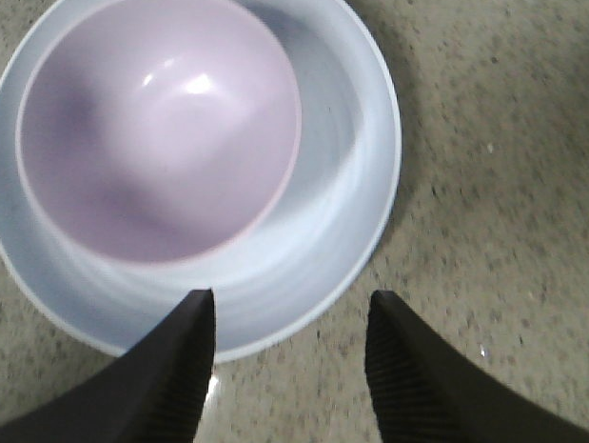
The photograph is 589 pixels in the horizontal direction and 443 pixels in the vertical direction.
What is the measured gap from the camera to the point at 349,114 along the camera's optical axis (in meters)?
0.249

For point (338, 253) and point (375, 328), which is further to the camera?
point (338, 253)

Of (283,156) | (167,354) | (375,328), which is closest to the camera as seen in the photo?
(167,354)

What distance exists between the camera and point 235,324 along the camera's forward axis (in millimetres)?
239

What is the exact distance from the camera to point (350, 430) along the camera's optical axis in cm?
23.9

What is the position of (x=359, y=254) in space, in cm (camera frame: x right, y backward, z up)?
(3.1, -22.4, -1.6)

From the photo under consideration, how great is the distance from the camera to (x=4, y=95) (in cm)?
26.2

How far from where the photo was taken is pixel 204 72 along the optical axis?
26.2 centimetres

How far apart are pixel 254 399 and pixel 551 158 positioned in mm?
197

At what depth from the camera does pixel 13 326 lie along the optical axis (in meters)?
0.269

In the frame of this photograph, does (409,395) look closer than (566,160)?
Yes

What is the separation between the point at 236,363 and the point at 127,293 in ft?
0.225

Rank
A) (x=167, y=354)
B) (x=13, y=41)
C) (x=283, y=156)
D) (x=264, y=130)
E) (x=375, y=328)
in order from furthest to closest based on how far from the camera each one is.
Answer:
(x=13, y=41) > (x=264, y=130) > (x=283, y=156) > (x=375, y=328) > (x=167, y=354)

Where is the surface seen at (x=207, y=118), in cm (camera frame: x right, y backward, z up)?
(-4.8, -26.1, 5.7)

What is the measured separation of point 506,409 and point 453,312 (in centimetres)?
17.9

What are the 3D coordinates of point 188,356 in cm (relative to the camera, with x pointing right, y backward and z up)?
(-2.1, -9.3, -2.6)

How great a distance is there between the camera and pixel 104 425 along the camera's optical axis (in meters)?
0.063

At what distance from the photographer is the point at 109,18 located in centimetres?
23.4

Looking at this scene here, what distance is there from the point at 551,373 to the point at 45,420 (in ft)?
0.773

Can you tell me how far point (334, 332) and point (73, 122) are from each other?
0.172 meters

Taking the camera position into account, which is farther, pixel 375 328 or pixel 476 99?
pixel 476 99

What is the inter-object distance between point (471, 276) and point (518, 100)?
0.097 metres

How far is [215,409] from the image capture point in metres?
0.248
